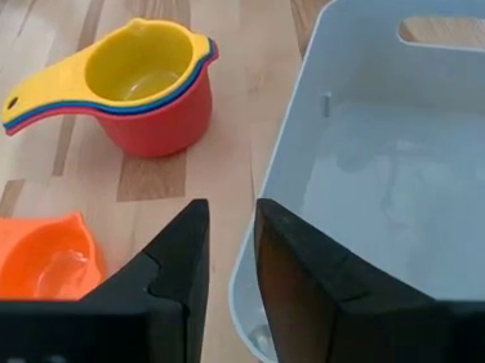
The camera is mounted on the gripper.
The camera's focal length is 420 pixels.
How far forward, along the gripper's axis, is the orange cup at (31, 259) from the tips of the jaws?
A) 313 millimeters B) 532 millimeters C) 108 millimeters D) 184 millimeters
C)
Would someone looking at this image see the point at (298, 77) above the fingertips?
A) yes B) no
A)
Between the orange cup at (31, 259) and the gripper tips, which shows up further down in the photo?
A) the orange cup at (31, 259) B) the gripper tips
A)
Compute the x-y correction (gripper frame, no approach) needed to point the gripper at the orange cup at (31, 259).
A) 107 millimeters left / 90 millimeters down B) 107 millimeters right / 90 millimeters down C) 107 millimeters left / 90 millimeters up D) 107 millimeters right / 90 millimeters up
A)
